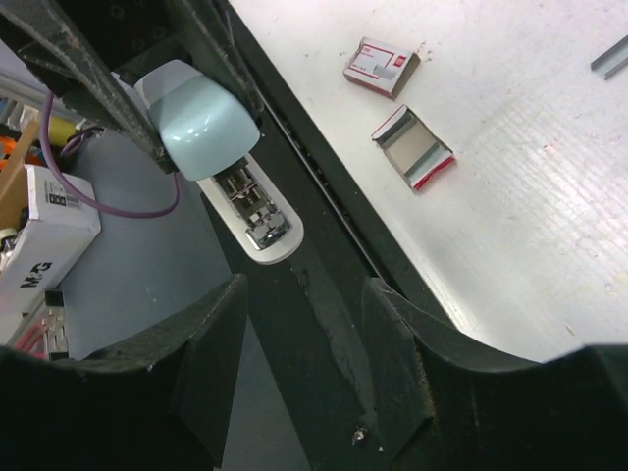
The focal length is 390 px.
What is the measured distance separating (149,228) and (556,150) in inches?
19.27

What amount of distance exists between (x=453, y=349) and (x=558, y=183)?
0.224 metres

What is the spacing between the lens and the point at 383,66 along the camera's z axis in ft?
1.122

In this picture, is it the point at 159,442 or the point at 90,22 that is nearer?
the point at 159,442

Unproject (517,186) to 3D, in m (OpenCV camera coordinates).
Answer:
(0.141, -0.032, 0.263)

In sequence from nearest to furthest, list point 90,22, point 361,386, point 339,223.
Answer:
1. point 90,22
2. point 361,386
3. point 339,223

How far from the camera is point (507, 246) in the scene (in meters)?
0.259

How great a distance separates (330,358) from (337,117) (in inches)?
8.88

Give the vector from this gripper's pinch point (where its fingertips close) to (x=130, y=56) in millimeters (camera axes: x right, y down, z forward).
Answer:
(-74, -94, 13)

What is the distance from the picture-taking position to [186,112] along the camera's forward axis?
4.61 inches

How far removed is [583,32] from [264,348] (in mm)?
354

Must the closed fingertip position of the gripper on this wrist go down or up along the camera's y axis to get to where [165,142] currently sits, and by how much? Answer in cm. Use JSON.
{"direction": "up", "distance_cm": 4.6}

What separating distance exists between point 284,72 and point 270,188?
0.316 meters

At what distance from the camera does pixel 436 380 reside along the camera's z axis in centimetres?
6.3

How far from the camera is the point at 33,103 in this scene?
2.159ft

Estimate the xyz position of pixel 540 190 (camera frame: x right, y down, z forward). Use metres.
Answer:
(0.152, -0.029, 0.254)

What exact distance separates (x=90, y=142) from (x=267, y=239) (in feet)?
2.370

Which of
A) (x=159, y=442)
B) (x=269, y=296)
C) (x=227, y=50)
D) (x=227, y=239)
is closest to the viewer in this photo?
(x=159, y=442)

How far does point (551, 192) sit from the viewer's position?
0.250m

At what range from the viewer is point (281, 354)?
0.356 m

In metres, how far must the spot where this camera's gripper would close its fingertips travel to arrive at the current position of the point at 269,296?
0.238

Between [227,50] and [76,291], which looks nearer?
[227,50]

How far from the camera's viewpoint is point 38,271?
61.9 cm

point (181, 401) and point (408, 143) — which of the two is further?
point (408, 143)

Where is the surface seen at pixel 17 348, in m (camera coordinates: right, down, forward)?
(-0.534, 0.207, 0.691)

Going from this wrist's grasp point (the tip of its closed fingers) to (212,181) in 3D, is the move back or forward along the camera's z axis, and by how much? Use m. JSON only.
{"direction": "forward", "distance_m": 0.020}

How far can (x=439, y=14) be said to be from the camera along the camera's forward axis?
0.332 m
